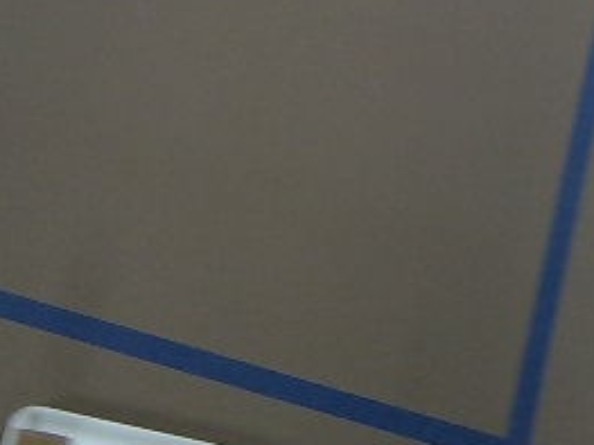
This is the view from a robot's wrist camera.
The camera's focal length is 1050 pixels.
- Less than 0.2 m between the lens and the spot at (21, 175)?
- nope
- Range to the spot at (95, 125)?
- It's roughly 0.436 m from the lens.
- Guess how far the spot at (324, 102) is from the lens.
- Close to 0.439 m.
- what's the real distance the spot at (324, 102) to the spot at (145, 310)
- 0.111 m or so.
- Is the spot at (500, 358) less than 0.2 m away from where the picture was taken?
- nope
- What depth would a depth sensor at the camera report for the spot at (556, 75)?
- I'd say 0.443 m.
- Tell me the distance from the viewpoint to the spot at (145, 310).
- Looks like 0.425 m.
